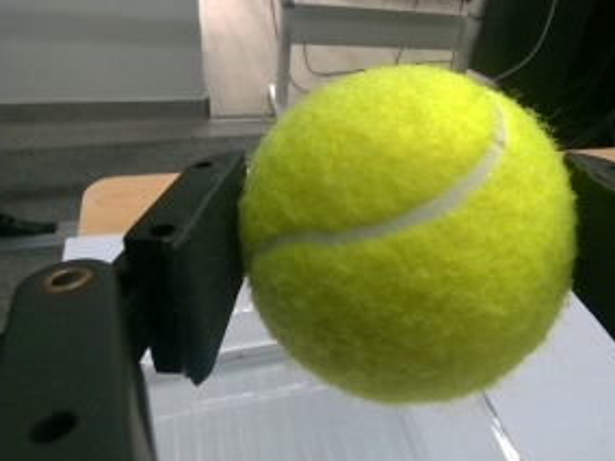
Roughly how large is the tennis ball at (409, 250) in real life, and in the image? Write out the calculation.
True span ≈ 6.3 cm
Endpoints: (396, 68), (420, 401)
Apparent span = sqrt((420 - 396)^2 + (401 - 68)^2) = 334 px
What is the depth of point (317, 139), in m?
0.084
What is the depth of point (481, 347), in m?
0.082
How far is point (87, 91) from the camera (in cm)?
157.7
